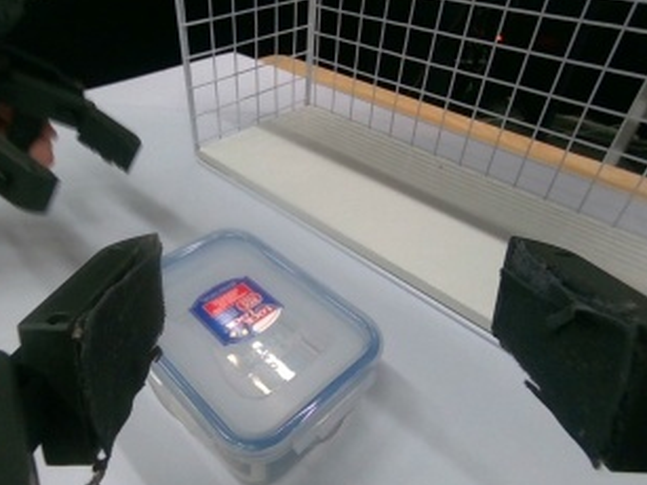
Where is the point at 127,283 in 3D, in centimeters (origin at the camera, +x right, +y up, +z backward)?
(-3.3, -0.7, -7.5)

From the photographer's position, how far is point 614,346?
0.071 m

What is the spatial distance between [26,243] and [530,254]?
34.9 centimetres

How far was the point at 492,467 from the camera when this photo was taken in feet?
0.736

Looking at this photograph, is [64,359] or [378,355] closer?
[64,359]

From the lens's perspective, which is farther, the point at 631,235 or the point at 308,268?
the point at 631,235

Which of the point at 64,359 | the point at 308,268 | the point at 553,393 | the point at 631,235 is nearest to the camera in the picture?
the point at 64,359

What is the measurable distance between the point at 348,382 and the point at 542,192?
0.943 feet

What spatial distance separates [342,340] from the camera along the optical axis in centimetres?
21.4

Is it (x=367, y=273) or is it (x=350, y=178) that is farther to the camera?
(x=350, y=178)

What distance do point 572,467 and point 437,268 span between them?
0.430 feet

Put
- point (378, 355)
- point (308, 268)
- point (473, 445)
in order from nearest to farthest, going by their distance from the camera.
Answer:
point (378, 355), point (473, 445), point (308, 268)

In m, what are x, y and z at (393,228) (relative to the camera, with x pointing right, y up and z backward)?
(0.051, 0.010, -0.345)

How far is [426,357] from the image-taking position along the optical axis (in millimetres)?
272

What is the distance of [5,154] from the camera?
189 millimetres

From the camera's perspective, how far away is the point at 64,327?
0.059 m

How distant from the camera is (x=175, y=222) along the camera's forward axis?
35.6 cm

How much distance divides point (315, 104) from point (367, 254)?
252 millimetres

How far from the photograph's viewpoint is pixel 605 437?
73 millimetres

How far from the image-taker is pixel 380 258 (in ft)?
1.055

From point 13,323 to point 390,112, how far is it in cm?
40.8

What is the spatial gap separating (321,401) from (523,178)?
12.38 inches

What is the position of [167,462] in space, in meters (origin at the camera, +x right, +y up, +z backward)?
(-0.074, -0.104, -0.210)
